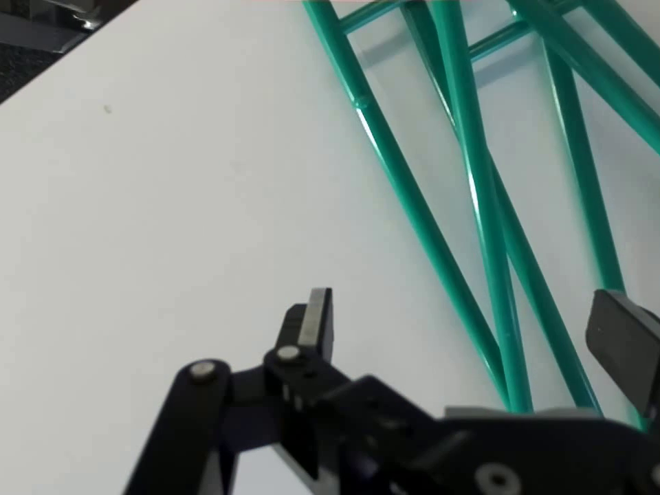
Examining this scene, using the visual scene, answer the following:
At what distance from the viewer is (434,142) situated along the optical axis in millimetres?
185

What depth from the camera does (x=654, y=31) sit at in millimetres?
171

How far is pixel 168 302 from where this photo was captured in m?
0.219

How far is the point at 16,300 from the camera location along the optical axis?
0.737 feet

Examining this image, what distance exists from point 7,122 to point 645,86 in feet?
0.823

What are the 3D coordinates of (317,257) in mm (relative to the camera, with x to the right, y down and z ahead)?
(-5, 4, 207)

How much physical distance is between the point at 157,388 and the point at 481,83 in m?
0.202

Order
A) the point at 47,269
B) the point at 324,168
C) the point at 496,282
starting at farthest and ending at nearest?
the point at 47,269 → the point at 324,168 → the point at 496,282

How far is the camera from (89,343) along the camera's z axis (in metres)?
0.229

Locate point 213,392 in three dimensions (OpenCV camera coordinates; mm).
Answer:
(-25, 32, 105)

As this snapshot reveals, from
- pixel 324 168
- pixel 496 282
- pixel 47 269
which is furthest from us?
pixel 47 269

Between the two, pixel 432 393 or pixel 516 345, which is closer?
pixel 516 345

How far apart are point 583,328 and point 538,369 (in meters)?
0.028

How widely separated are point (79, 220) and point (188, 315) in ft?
0.201

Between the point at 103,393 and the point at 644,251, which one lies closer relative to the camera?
the point at 644,251

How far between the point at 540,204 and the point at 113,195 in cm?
18.0

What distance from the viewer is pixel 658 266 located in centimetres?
19.9

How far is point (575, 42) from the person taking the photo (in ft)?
0.510

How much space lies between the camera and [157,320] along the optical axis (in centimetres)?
22.2

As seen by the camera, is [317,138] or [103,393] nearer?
[317,138]

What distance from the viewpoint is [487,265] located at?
0.173m

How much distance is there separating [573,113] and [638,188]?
0.150ft

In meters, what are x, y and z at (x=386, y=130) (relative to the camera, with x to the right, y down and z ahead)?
(0.022, -0.045, 0.180)
